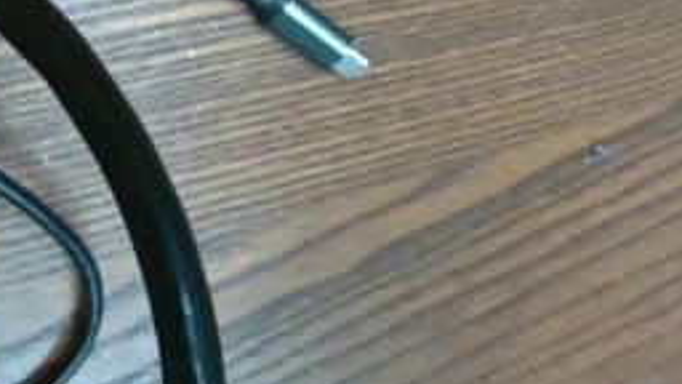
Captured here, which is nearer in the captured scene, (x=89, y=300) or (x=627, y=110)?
(x=89, y=300)

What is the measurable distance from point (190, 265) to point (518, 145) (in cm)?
18.7

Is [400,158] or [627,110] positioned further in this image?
[627,110]

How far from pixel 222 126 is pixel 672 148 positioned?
0.147m

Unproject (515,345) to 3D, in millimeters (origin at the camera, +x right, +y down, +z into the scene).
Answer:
(52, 47, 273)

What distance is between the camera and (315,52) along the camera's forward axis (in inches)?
8.65

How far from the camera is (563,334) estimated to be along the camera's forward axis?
280mm

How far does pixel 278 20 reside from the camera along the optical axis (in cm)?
21.3

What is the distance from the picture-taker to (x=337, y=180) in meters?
0.232

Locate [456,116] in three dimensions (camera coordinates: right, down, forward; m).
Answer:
(0.031, -0.021, 0.245)

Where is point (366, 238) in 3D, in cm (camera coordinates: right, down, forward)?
(0.6, 1.3, 24.0)

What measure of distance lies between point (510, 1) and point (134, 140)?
0.181 metres

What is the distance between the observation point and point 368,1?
225mm

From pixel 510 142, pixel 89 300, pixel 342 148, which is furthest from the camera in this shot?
pixel 510 142

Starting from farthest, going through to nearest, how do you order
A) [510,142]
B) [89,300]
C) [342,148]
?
[510,142] → [342,148] → [89,300]

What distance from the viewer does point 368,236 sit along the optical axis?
0.241m

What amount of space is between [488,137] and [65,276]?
0.402ft

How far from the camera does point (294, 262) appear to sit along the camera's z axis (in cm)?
23.2

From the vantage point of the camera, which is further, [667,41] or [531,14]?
[667,41]

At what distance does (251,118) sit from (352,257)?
0.162 feet

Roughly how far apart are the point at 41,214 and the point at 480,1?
0.128 metres

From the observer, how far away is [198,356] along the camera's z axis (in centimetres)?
8.0

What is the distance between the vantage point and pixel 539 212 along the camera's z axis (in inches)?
10.44
